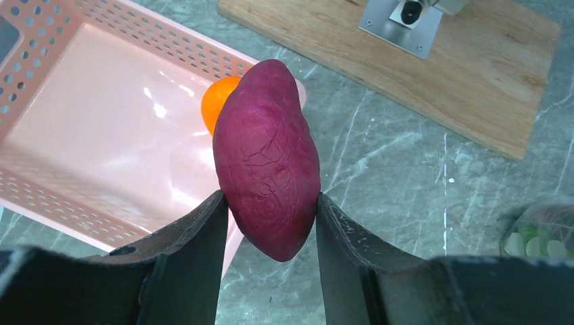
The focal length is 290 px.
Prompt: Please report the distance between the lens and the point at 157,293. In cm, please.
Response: 6.3 centimeters

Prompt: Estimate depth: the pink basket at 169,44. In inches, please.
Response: 12.2 inches

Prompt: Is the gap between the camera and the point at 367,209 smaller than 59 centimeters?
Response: Yep

